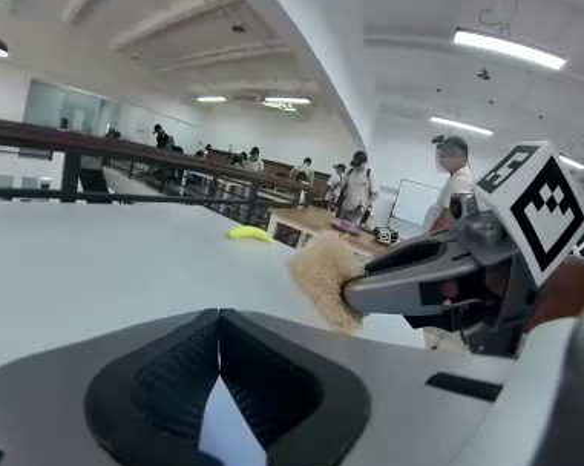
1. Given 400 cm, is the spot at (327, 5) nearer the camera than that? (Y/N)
Y.
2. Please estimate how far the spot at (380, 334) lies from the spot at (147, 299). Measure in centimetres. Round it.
48 cm.
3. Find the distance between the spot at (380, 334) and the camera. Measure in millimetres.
513 mm.
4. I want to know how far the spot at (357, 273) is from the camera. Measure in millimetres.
204 mm.
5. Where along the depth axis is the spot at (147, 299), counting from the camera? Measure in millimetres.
342 mm.
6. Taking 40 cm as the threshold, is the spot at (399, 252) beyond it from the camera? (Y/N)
N.
